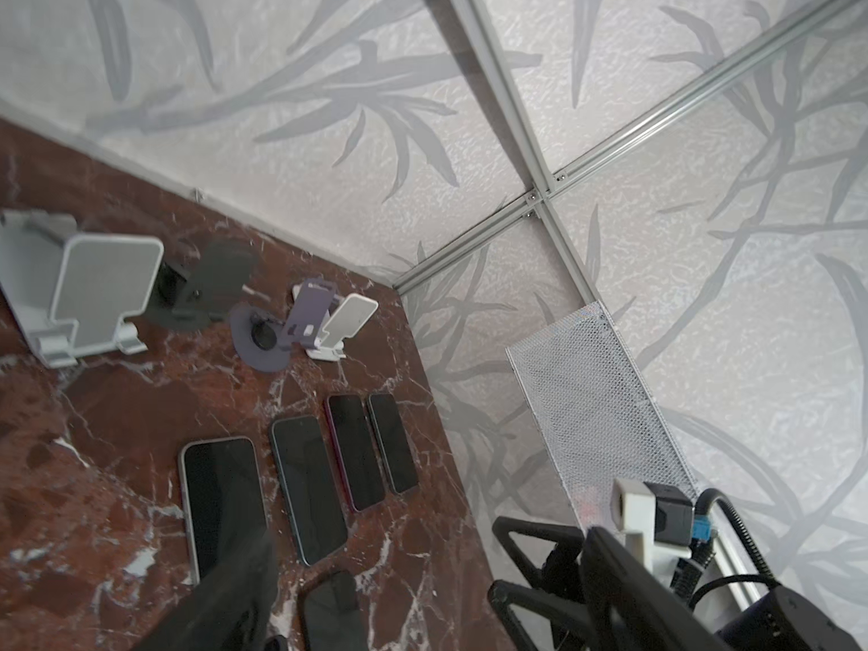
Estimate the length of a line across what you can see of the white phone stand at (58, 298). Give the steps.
Real size ≈ 12.1 cm
Opposite edges: (46, 365), (73, 217)
Size in pixels = √((73 − 46)² + (365 − 217)²) = 150 px
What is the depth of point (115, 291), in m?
0.295
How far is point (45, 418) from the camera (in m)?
0.275
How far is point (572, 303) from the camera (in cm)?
76.3
